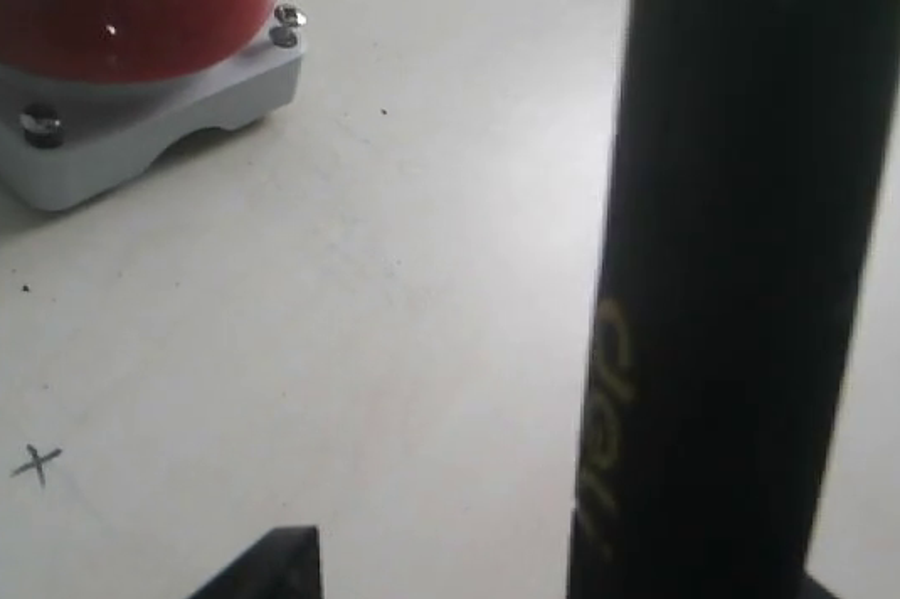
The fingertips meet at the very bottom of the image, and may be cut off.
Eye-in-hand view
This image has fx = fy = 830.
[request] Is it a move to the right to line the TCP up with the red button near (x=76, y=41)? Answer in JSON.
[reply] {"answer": false}
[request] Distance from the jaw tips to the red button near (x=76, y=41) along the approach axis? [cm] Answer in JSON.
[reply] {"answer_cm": 9.2}
